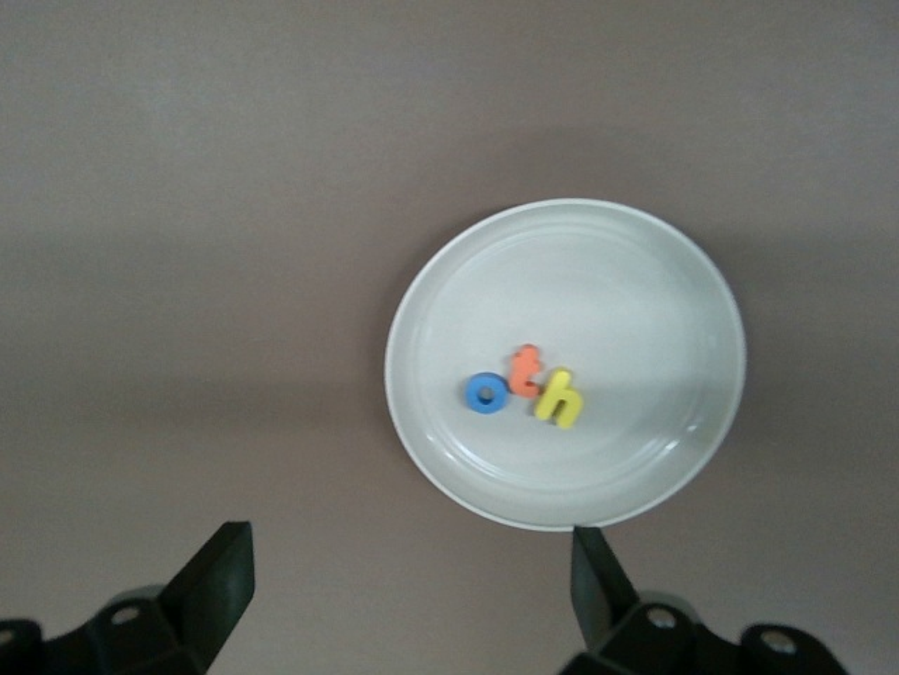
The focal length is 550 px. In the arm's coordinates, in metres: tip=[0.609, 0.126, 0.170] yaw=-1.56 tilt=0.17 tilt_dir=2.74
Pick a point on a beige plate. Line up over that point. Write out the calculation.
Beige plate: at (632, 281)
Going straight down, the gripper lands at: (451, 364)
Gap right in the picture ≈ 0.103 m
Gap up in the picture ≈ 0.049 m
Picture right, in the arm's axes = (cos(yaw), sin(yaw)) = (cos(-1.56), sin(-1.56)) = (0.011, -1.000)
Picture up, in the arm's axes = (-sin(yaw), cos(yaw)) = (1.000, 0.011)
Move = gap right × picture right + gap up × picture up = 0.103 × (0.011, -1.000) + 0.049 × (1.000, 0.011) = (0.050, -0.102) m
Target = tip + move = (0.609, 0.126) + (0.050, -0.102) = (0.659, 0.024) m
Distance to move = √(0.050² + (-0.102)²) = 0.114 m
Lined up before moving (within 0.02 m)? 0.114 ≥ 0.02, so no
